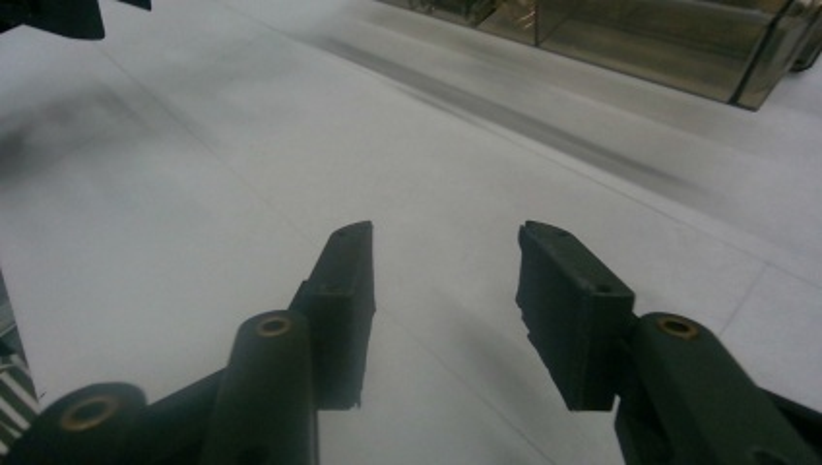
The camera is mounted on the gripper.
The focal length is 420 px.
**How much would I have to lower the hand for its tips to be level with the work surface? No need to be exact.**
Approx. 4 cm.

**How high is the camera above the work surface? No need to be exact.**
Approx. 13 cm.

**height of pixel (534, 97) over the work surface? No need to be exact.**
Approx. 0 cm.

